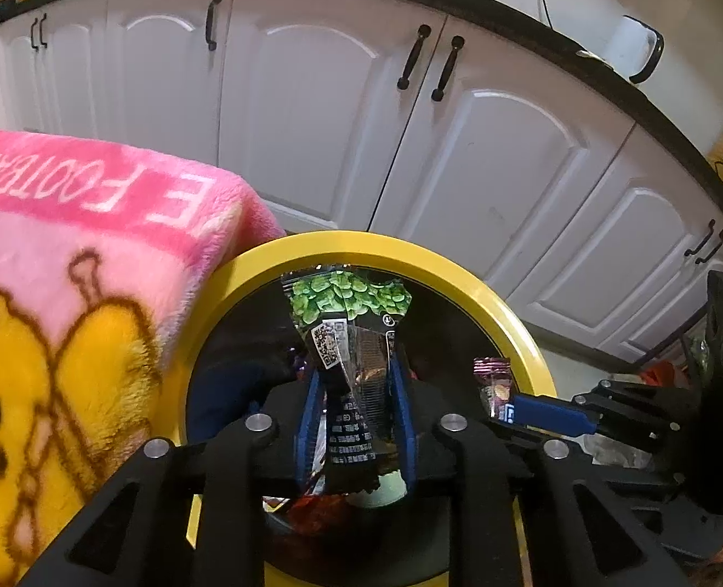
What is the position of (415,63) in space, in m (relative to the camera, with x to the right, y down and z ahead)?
(0.091, -0.373, 0.453)

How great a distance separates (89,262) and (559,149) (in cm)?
68.3

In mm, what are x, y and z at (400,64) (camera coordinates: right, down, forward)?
(69, -389, 477)

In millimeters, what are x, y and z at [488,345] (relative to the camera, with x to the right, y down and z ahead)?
(105, 44, 266)

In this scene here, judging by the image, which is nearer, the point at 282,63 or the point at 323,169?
the point at 282,63

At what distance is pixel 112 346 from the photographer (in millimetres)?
116

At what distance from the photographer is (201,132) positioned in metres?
0.656

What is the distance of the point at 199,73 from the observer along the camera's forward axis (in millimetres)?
542

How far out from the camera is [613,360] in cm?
89.4

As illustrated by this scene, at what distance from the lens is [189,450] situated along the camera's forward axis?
73 mm

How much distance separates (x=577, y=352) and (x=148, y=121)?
1.410 meters

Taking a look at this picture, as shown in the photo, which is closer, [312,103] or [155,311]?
[155,311]

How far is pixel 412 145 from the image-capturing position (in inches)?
23.21

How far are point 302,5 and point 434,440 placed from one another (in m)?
0.643

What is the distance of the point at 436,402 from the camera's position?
0.300 feet

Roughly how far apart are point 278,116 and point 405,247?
49.6 centimetres

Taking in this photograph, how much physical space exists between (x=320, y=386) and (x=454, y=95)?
573 mm

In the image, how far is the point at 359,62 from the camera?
1.603 ft

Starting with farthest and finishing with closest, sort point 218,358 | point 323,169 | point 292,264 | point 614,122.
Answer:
point 323,169 > point 614,122 > point 292,264 > point 218,358

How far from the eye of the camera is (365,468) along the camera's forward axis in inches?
3.48

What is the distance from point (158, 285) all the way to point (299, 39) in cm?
55.5

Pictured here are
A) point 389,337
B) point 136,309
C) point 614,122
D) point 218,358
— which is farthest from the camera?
point 614,122
